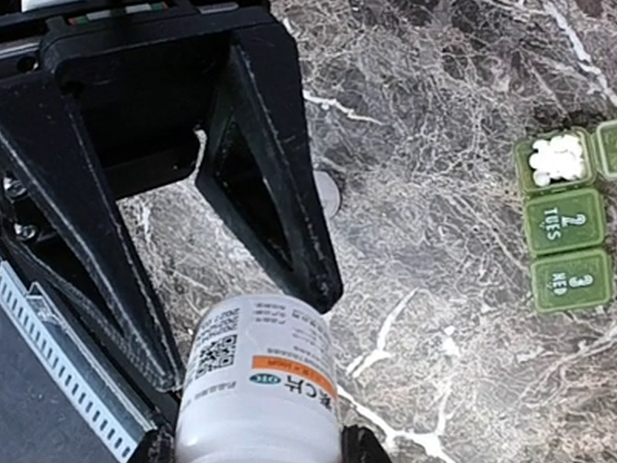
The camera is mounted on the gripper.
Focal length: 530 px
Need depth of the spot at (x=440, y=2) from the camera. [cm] 27.1 cm.
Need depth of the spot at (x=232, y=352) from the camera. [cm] 9.9 cm.
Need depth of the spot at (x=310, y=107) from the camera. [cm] 31.4 cm.
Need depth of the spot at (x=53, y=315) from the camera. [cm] 44.1 cm.
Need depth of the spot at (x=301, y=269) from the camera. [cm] 13.8 cm.
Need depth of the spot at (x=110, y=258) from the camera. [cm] 10.8 cm.
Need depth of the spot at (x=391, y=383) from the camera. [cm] 31.5 cm.
